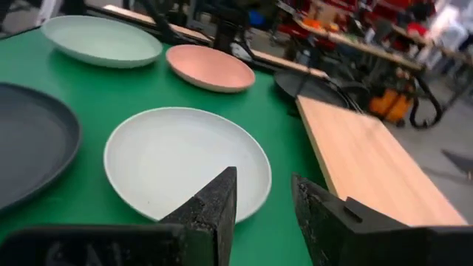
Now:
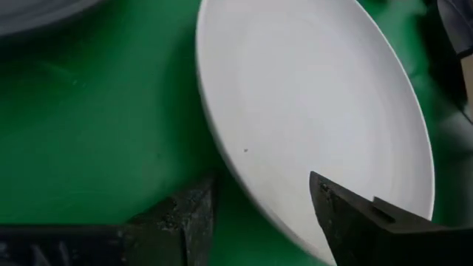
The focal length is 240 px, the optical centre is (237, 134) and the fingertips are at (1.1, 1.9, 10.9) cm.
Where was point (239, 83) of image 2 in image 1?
[143, 175]
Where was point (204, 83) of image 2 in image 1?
[114, 186]
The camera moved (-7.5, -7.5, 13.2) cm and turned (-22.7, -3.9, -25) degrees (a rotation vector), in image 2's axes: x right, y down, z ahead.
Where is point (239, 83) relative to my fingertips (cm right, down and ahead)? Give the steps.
Match in image 1: (143, 175)
Lens distortion: small
Without the rotation = (143, 175) rotated by (22.7, 3.9, 25) degrees = (170, 40)
Parallax in x = 170 − 239 = -69 px
Pixels from centre = 170 − 237 = -67 px
Depth = (focal length × move right − pixels from centre × move ahead) ÷ parallax = (240 × (-7.5) − (-67) × 13.2) ÷ (-69) = (-1800 − (-884.4)) ÷ (-69) = -915.6 ÷ (-69) = 13.3 cm
Right of the camera = (x − centre x) × depth ÷ focal length = (239 − 237) × 13.3 ÷ 240 = 0.1 cm
Down from the camera = (y − centre y) × depth ÷ focal length = (83 − 134) × 13.3 ÷ 240 = -2.8 cm
Offset = (right, down, depth) − fingertips = (0.1, -2.8, 13.3) − (1.1, 1.9, 10.9) = (-1.0, -4.7, 2.4) cm
Between the fingers? no
